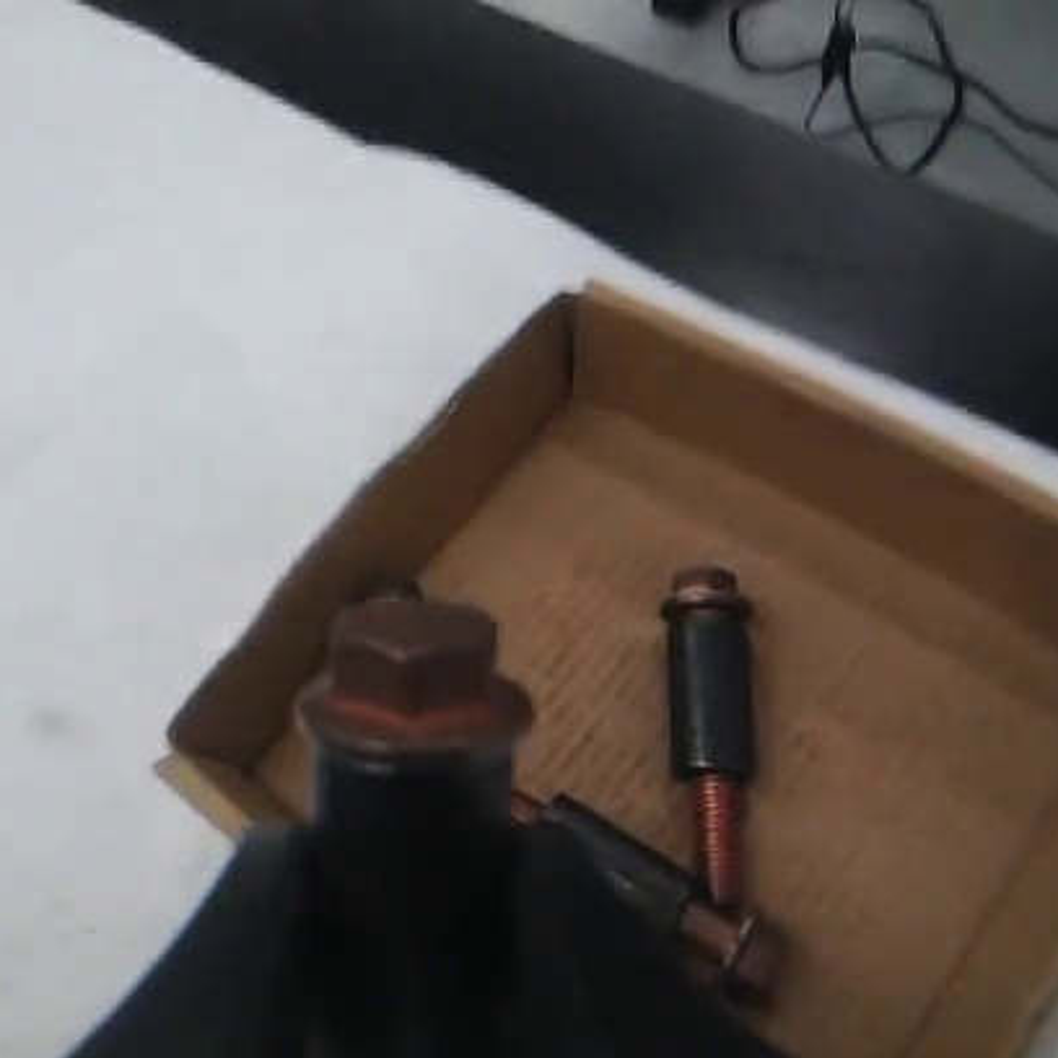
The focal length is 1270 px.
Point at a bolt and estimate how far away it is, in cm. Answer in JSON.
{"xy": [709, 649], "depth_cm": 28.2}
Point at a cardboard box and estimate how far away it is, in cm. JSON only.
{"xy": [997, 675], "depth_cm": 28.6}
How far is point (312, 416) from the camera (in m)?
0.346
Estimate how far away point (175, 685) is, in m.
0.314
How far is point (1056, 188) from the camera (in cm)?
130.9
